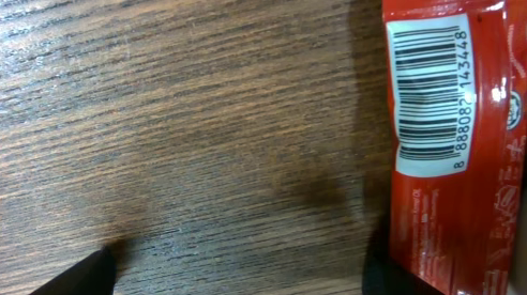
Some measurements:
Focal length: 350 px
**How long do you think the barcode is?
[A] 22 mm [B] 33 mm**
[B]

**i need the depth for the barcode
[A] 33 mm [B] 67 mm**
[B]

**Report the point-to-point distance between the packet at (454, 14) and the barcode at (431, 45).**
7 mm

